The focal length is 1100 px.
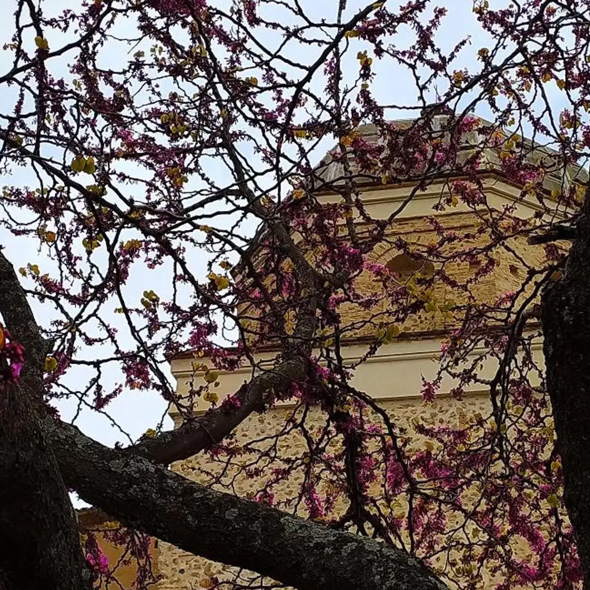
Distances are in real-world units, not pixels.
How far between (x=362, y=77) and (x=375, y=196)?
5.86 metres

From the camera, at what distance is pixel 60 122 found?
500 cm

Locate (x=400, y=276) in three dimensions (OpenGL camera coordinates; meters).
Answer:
(1.03, 0.17, -10.71)

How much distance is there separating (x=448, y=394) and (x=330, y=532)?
5.71 meters

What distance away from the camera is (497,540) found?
222 inches

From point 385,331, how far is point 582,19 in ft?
5.99

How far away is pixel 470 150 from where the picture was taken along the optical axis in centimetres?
1036

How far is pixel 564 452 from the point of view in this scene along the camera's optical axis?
3.46 meters

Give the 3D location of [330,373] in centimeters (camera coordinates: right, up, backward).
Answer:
(17, -38, -523)

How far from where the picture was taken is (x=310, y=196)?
16.5 ft

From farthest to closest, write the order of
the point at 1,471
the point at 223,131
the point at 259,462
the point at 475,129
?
the point at 259,462 → the point at 475,129 → the point at 223,131 → the point at 1,471

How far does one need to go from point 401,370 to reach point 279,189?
552 cm

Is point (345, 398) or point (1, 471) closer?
point (1, 471)

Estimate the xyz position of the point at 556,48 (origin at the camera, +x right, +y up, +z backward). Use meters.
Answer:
(1.27, 1.18, -5.38)

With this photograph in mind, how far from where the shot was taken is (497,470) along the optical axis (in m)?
8.04

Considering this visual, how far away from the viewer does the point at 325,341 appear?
5.07 meters

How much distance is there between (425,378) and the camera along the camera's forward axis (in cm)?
977

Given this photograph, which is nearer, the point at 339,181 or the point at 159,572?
the point at 339,181

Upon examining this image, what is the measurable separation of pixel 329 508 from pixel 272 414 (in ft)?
11.3

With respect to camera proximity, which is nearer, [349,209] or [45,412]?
[45,412]

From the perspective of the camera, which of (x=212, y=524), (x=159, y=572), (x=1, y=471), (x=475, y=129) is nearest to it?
(x=1, y=471)

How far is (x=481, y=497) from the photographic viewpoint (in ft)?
20.0

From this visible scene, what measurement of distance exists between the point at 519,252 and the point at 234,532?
7.70 m
